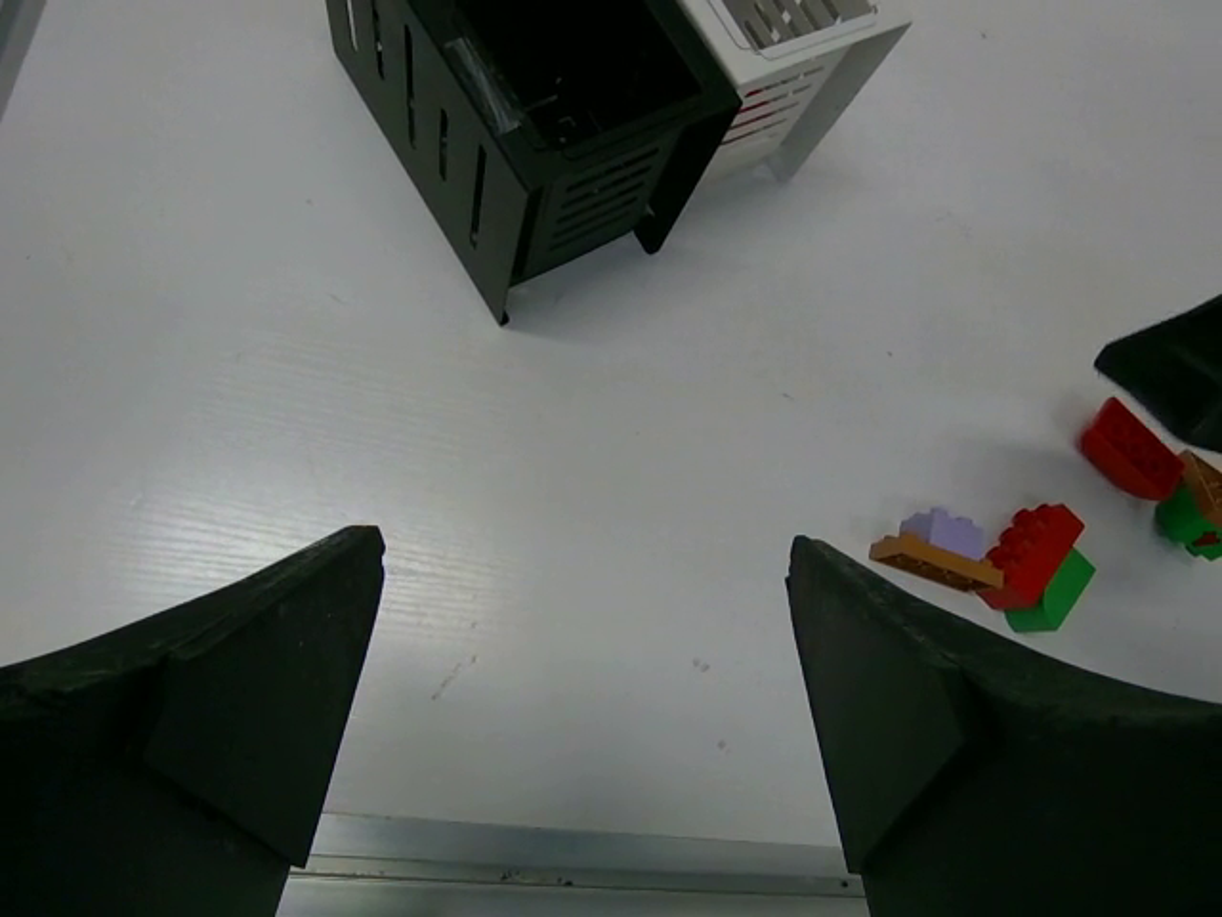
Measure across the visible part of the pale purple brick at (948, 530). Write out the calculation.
Real span: about 3.9 cm
Edges: (913, 516), (983, 545)
Span in the image = sqrt((983 - 913)^2 + (545 - 516)^2) = 76 px
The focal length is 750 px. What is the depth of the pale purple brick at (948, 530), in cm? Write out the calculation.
Depth = focal length * real span / span in the image = 750 * 3.9 / 76 = 38.5 cm
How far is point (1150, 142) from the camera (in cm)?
55.4
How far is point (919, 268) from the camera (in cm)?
47.8
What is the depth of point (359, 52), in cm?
37.1
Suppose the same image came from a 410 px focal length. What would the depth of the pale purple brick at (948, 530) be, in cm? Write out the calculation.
Depth = focal length * real span / span in the image = 410 * 3.9 / 76 = 21.0 cm
